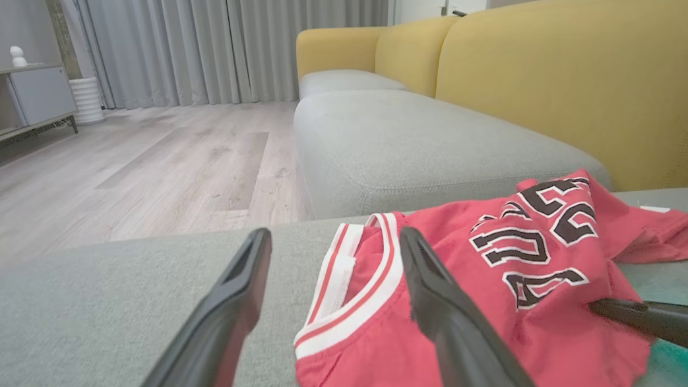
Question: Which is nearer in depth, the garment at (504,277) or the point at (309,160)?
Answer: the garment at (504,277)

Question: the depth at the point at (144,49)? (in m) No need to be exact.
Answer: approximately 3.04 m

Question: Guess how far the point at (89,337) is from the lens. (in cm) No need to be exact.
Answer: approximately 21 cm

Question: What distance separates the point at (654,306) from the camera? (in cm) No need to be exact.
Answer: approximately 18 cm

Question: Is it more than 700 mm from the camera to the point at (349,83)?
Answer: yes

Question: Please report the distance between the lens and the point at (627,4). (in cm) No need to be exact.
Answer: approximately 68 cm

